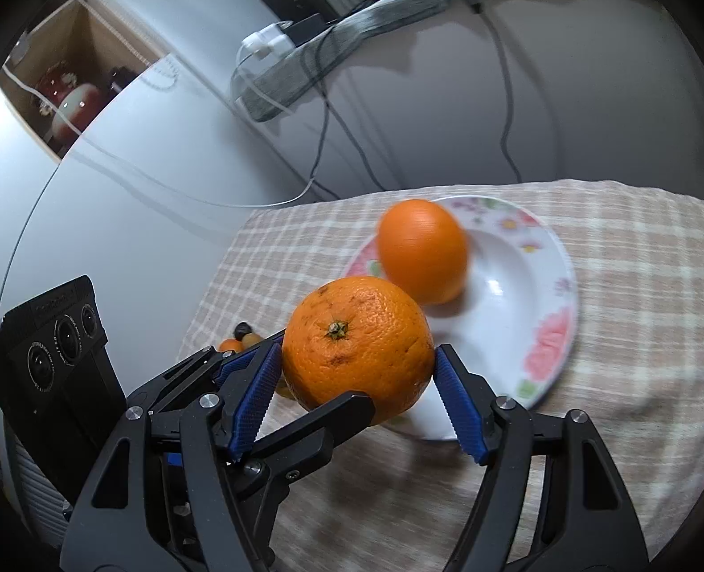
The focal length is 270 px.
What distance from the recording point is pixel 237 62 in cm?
41.5

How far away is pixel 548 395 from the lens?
0.420ft

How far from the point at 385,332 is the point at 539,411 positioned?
0.121 meters

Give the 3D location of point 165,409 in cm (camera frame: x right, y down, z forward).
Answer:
(-9.6, 6.5, 10.7)

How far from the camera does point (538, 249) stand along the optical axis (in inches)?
5.96

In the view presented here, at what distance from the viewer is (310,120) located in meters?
0.435

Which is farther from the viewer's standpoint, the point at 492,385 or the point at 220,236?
the point at 220,236

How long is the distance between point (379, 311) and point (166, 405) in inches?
4.70

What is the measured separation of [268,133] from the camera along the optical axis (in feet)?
1.656

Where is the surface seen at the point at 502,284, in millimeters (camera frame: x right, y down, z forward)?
(107, 0, 174)

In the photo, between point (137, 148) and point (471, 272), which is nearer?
point (471, 272)

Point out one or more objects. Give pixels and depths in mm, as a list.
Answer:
- plate [549,334]: 127 mm
- smooth orange [422,251]: 162 mm

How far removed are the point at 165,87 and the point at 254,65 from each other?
0.204 metres

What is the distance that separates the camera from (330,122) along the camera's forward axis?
1.396 feet

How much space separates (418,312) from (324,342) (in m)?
0.042

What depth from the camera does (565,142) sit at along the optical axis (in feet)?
0.836

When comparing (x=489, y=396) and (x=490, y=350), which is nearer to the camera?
(x=489, y=396)

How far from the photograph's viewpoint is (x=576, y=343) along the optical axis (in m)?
0.131
